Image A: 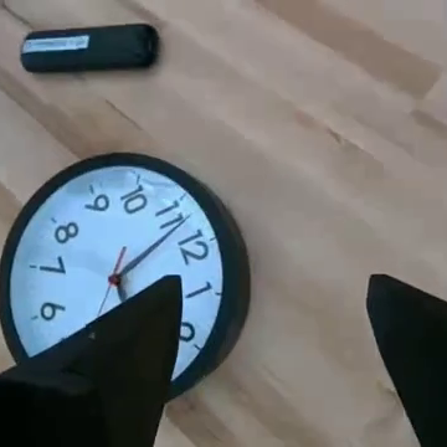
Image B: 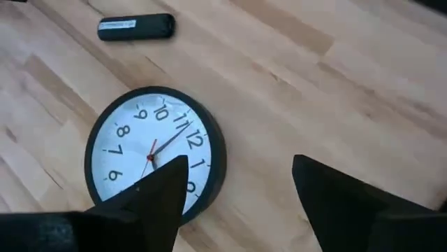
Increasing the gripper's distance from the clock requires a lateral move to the right.
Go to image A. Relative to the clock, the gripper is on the right.
